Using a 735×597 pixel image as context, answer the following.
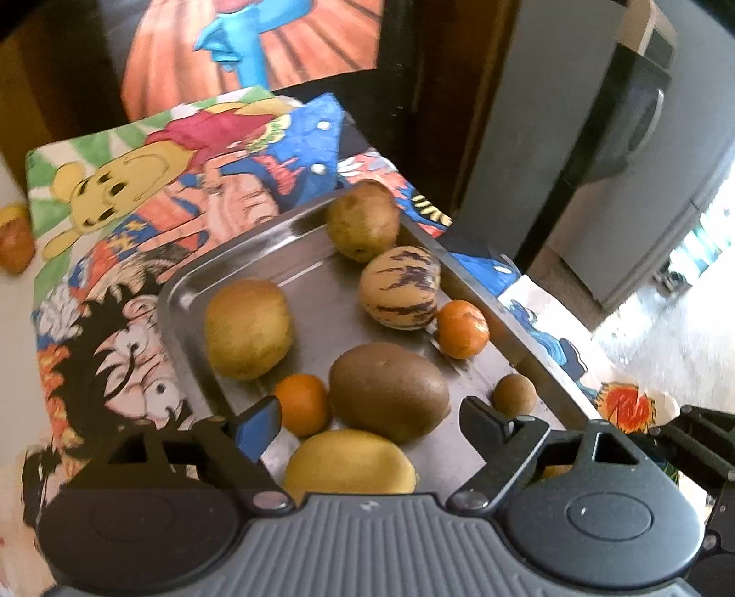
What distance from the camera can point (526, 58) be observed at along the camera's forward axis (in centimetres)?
48.2

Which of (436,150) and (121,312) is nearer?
(121,312)

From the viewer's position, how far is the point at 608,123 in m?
0.43

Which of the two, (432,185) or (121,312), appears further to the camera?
(432,185)

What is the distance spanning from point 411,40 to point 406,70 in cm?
9.4

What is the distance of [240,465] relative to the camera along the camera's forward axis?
73mm

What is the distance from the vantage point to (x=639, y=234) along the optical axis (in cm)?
73.1

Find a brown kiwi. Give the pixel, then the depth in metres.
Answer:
(388, 391), 0.154 metres

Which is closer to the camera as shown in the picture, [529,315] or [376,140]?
[529,315]

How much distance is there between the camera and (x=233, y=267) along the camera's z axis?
241 mm

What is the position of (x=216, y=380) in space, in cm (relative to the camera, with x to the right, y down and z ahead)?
(-9.7, 3.7, 19.9)

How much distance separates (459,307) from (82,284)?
30.9 cm

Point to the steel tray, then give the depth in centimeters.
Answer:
(239, 243), 24.1 centimeters

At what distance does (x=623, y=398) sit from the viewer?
0.655 feet

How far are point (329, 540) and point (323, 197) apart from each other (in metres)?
0.26

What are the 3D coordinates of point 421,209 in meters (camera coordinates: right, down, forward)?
(0.045, -0.098, 0.286)

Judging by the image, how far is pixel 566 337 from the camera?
0.22 meters

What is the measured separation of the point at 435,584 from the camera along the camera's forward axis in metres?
0.04
